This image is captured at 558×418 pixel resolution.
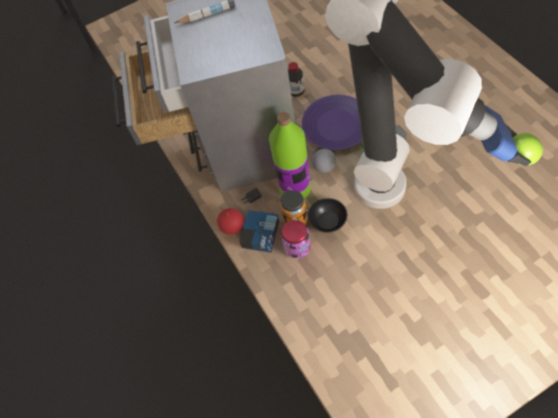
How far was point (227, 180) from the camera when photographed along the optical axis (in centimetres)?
154.5

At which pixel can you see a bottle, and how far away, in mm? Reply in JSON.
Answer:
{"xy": [289, 156], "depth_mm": 1358}

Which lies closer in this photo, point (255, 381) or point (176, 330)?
point (255, 381)

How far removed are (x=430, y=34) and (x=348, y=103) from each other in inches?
15.49

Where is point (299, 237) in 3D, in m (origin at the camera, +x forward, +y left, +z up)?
(1.377, -0.051, -0.070)

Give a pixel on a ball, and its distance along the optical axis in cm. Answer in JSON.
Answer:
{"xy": [323, 160], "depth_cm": 152.5}

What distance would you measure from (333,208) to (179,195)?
1.00m

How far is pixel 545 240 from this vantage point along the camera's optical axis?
1400 mm

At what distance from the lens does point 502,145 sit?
3.449ft

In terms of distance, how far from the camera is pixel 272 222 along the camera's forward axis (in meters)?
1.47

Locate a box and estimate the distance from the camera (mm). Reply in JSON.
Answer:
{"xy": [259, 231], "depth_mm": 1461}

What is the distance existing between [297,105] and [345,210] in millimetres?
420

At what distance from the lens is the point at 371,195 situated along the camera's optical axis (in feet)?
4.87

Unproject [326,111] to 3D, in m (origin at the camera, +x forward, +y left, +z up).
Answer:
(1.684, -0.144, 0.294)

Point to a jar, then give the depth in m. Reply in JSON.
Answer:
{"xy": [296, 239], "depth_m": 1.376}

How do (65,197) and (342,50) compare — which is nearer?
(342,50)

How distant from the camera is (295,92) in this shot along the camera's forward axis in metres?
1.72

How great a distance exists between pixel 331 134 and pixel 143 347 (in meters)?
1.04

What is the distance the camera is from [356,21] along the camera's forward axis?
3.281ft

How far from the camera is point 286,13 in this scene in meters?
1.93

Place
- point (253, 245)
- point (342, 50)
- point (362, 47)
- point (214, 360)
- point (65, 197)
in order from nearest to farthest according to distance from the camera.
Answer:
point (362, 47) < point (253, 245) < point (342, 50) < point (214, 360) < point (65, 197)
